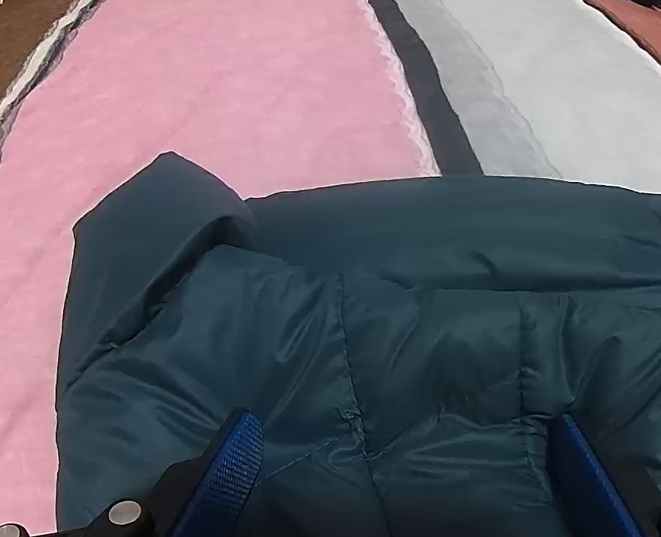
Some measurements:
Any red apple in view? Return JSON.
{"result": false}
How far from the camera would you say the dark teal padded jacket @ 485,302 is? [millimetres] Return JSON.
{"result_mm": 136}
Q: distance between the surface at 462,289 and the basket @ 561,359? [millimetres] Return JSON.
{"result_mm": null}
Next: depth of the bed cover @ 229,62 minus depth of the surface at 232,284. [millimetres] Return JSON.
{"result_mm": 177}
